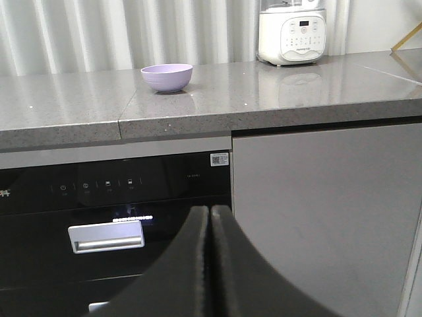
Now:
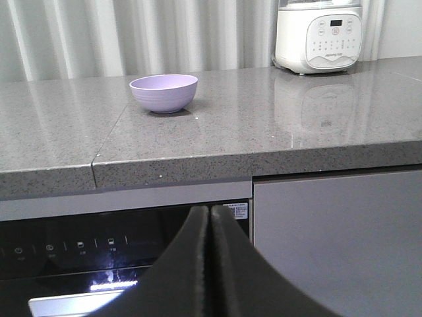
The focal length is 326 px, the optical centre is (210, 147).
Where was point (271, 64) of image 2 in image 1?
[256, 59]
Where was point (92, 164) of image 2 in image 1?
[118, 121]
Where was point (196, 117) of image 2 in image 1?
[191, 94]
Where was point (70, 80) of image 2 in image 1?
[89, 73]
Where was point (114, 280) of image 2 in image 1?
[131, 213]
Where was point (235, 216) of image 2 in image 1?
[220, 163]
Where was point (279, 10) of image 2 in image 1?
[260, 14]
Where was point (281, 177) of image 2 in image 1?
[251, 133]
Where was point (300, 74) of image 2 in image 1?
[277, 65]
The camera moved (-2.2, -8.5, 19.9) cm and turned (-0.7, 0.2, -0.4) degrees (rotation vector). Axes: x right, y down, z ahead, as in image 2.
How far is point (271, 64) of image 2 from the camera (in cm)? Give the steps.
In image 1: (256, 59)
Lens distortion: small
With the camera's turn undone = (256, 59) rotated by (0.7, -0.2, 0.4) degrees = (256, 55)
Parallax in x = 256 - 271 = -15 px
Pixels from centre = 256 - 210 = 46 px
Depth = (focal length * move right - pixels from centre * move ahead) / parallax = (326 * (-2.2) - 46 * 19.9) / (-15) = (-717.2 - 915.4) / (-15) = -1632.6 / (-15) = 108.8 cm
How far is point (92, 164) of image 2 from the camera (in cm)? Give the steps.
In image 1: (118, 121)
Lens distortion: small
With the camera's turn undone = (118, 121) rotated by (0.7, -0.2, 0.4) degrees = (117, 116)
Parallax in y = 116 - 164 = -48 px
Pixels from centre = 116 - 147 = -31 px
Depth = (focal length * move down - pixels from centre * move ahead) / parallax = (326 * (-8.5) - (-31) * 19.9) / (-48) = (-2771 - (-616.9)) / (-48) = -2154.1 / (-48) = 44.9 cm
